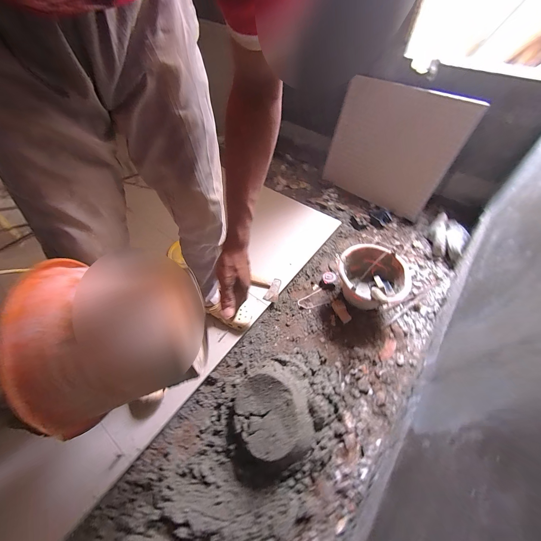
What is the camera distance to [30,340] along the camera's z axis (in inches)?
11.18

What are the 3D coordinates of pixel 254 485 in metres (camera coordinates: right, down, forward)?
(-0.040, 0.557, 0.617)

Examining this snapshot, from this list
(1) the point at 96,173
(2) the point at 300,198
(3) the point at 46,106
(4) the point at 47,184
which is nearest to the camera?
(3) the point at 46,106

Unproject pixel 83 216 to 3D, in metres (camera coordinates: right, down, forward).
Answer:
(-0.351, -0.101, 0.447)

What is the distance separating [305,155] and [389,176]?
524mm

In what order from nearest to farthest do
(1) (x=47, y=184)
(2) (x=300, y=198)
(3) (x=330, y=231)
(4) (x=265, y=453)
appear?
1. (1) (x=47, y=184)
2. (4) (x=265, y=453)
3. (3) (x=330, y=231)
4. (2) (x=300, y=198)

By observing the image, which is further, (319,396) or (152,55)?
(319,396)

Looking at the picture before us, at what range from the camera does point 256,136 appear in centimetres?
37.0

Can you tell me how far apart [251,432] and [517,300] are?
67.1 cm

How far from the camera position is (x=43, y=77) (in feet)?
1.068

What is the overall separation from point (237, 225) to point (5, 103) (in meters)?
0.354

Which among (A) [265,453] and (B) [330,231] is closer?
(A) [265,453]

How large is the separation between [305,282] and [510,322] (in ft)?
2.111

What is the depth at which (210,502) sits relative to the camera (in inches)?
23.07

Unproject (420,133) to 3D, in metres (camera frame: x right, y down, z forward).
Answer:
(0.792, -0.719, 1.254)

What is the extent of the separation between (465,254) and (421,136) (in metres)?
0.694

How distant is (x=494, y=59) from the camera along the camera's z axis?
1.027m

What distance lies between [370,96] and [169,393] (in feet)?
5.896

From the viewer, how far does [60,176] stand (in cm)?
40.7

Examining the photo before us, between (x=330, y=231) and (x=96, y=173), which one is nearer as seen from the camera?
(x=96, y=173)

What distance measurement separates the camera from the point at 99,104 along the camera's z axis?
37.7 centimetres

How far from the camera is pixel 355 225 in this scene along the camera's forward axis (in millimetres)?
1219

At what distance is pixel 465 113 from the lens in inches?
41.33
